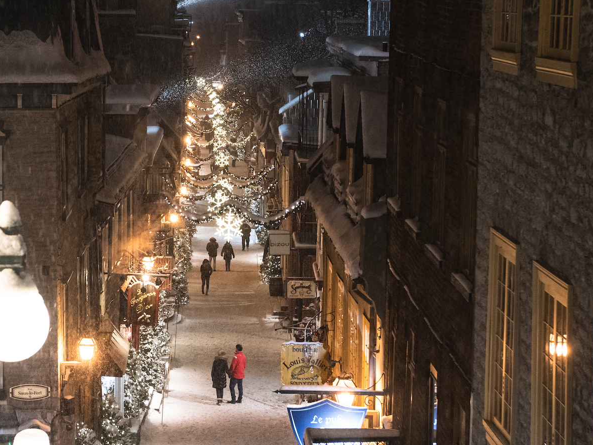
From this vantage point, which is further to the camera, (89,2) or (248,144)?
(248,144)

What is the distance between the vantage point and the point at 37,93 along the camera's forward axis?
18587mm

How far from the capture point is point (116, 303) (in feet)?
98.0

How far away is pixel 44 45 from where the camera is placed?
18.7 m

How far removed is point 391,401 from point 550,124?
10.2m

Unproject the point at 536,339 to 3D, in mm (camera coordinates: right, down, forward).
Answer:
(1875, 913, 8332)

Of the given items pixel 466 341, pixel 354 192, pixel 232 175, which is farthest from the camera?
pixel 232 175

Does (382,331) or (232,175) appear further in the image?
(232,175)

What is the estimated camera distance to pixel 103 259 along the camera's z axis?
92.0 feet

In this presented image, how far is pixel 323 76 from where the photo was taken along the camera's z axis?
28.4 meters

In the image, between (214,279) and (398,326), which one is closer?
(398,326)

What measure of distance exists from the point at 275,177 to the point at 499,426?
4529 cm

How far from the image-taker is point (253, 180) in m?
50.7

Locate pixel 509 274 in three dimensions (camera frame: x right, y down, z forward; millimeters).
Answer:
(1905, 465, 9505)

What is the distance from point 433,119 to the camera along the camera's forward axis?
13.4 metres

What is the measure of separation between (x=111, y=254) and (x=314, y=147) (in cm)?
790

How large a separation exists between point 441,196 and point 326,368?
10.0 metres

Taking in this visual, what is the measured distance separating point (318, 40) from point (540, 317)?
5520cm

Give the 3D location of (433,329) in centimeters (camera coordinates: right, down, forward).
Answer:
(171, 134, 1324)

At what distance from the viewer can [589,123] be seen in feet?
22.8

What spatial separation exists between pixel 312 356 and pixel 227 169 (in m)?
46.2

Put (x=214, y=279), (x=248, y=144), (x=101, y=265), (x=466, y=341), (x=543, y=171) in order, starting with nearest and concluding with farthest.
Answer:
(x=543, y=171)
(x=466, y=341)
(x=101, y=265)
(x=214, y=279)
(x=248, y=144)

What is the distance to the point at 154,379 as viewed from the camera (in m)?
27.1
